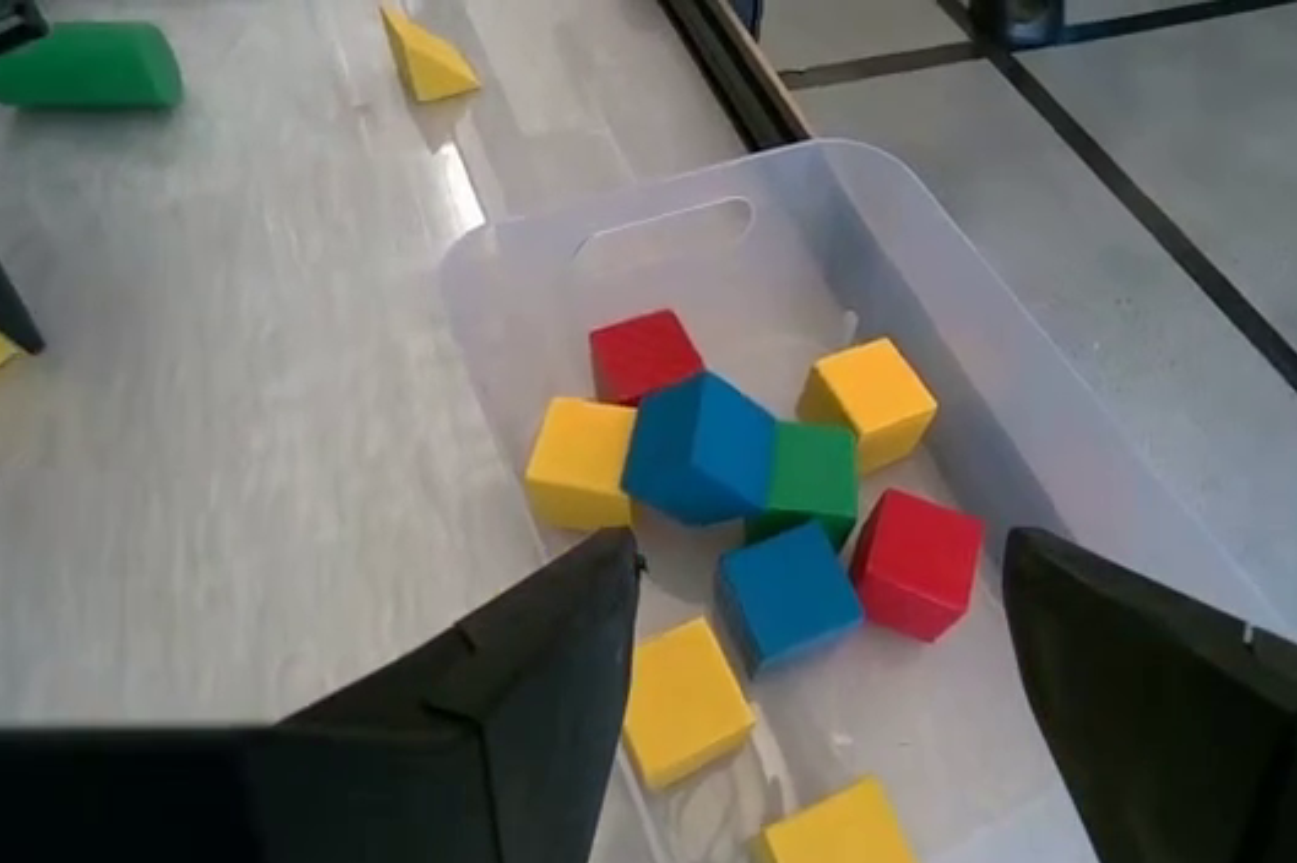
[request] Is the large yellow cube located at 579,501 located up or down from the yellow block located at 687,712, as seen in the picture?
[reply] up
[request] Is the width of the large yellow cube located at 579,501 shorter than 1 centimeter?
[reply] nope
